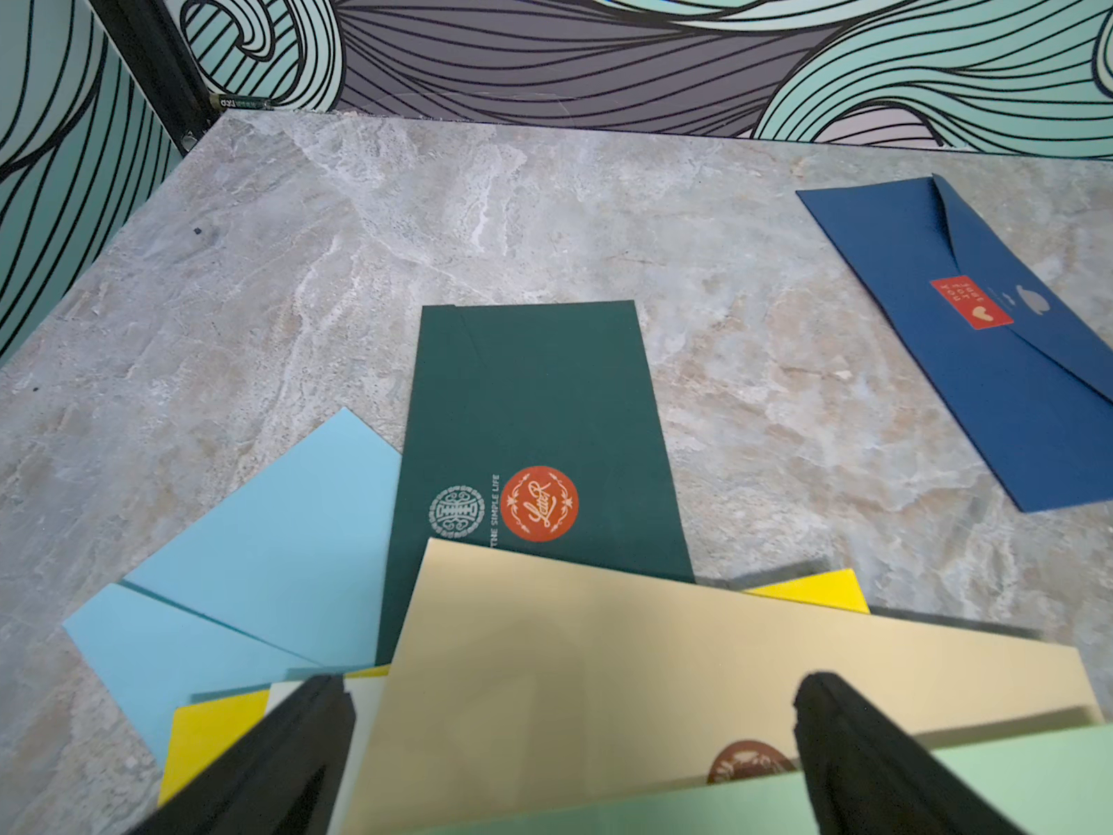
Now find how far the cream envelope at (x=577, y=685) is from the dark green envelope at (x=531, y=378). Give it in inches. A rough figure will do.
5 inches.

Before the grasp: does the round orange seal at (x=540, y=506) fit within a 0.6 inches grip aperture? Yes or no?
No.

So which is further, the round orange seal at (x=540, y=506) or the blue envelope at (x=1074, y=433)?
The blue envelope.

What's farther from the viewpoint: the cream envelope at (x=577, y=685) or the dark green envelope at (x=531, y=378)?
The dark green envelope.

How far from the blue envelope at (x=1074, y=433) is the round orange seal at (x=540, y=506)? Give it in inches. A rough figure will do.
10 inches.

